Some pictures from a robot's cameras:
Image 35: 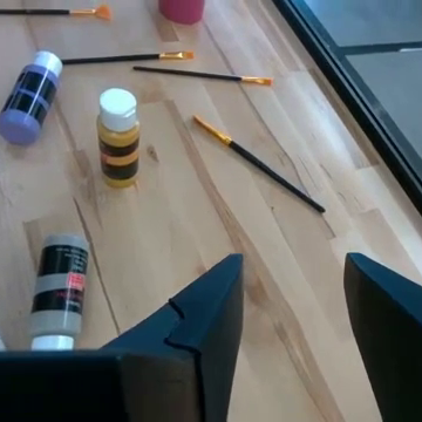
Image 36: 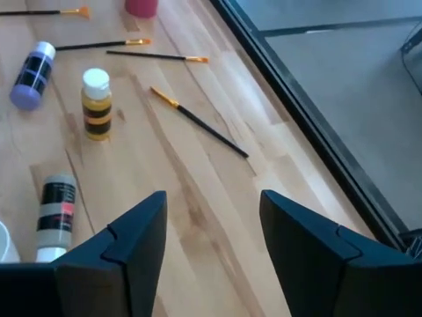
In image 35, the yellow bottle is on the left.
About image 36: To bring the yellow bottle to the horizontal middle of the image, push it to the right.
